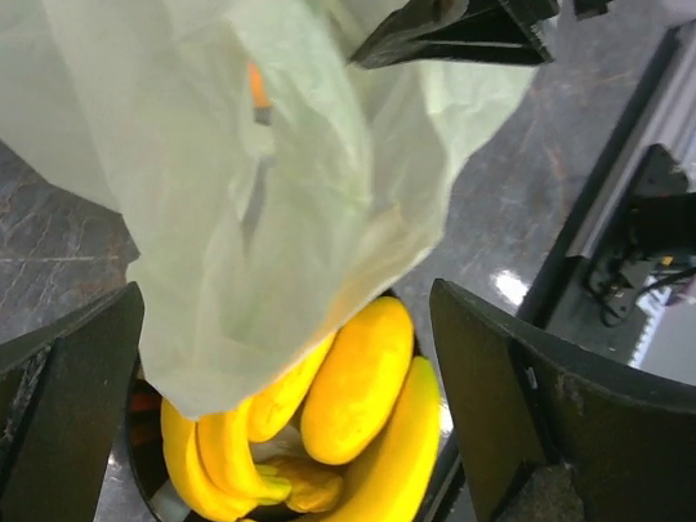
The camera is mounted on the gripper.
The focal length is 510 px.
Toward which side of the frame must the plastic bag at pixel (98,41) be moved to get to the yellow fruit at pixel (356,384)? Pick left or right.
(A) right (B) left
A
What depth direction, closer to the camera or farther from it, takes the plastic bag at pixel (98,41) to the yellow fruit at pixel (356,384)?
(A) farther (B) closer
A
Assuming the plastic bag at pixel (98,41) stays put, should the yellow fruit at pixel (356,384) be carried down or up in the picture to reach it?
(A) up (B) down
A
